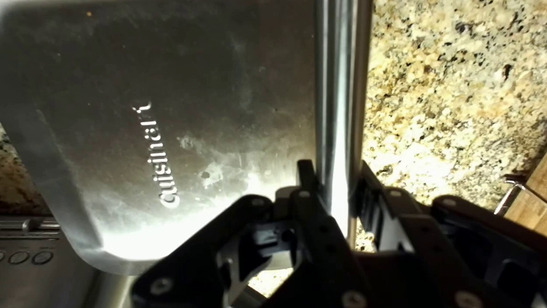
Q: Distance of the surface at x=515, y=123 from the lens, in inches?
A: 18 inches
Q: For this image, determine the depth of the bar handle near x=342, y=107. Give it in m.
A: 0.12 metres
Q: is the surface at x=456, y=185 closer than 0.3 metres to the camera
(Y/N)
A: N
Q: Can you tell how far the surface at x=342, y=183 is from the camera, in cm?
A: 14 centimetres
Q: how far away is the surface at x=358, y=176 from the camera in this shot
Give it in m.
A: 0.14 metres
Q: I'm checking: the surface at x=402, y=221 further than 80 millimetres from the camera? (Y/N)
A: Y
